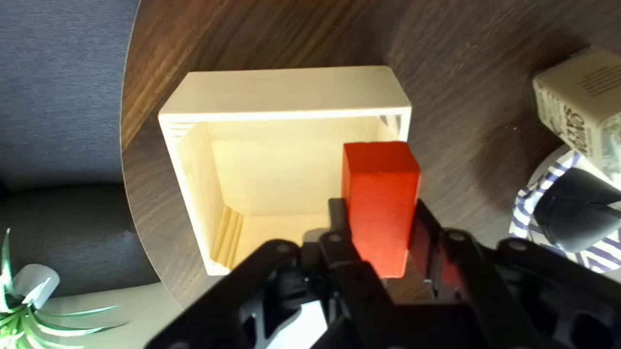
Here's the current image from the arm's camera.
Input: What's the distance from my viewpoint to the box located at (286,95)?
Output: 20.0 centimetres from the camera.
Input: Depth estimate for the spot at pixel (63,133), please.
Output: Maybe 93.6 centimetres.
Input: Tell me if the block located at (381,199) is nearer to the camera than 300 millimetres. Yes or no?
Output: yes
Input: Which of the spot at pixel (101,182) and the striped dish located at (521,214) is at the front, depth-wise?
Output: the striped dish located at (521,214)
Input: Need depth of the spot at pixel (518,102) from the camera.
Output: About 25.2 centimetres.
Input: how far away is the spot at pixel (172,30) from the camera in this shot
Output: It's about 21.6 centimetres away.
